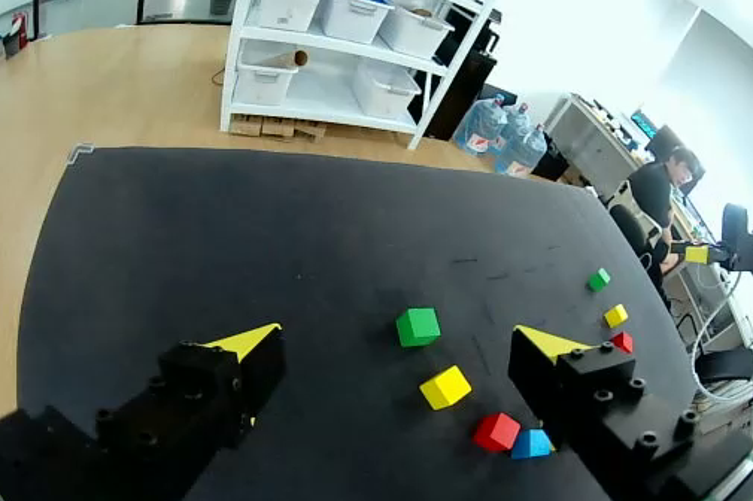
Prompt: Checking: how far is the small red cube located at (495, 433) from my camera right now? [centimetres] A rough figure will do.
Response: Estimated at 23 cm.

Prompt: What's the minimum gripper opening that fits around the green cube located at (419, 328)? [centimetres] A rough figure will do.
Response: 4 cm

Prompt: What's the camera's distance to the yellow cube located at (446, 388)? [centimetres] A rough figure will do.
Response: 25 cm.

